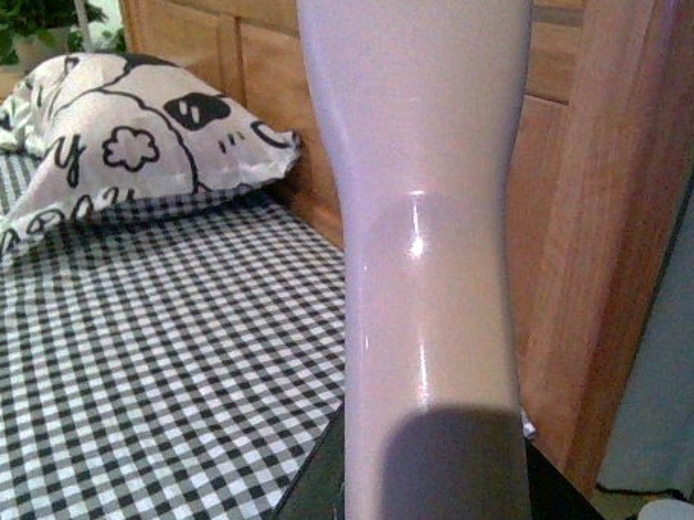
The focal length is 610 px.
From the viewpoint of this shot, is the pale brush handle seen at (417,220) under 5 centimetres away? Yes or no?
No
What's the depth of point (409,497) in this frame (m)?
0.067 metres
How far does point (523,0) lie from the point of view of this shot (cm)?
9.7 centimetres
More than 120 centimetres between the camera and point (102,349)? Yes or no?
No
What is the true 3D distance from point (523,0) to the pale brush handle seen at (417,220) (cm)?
4.3 centimetres
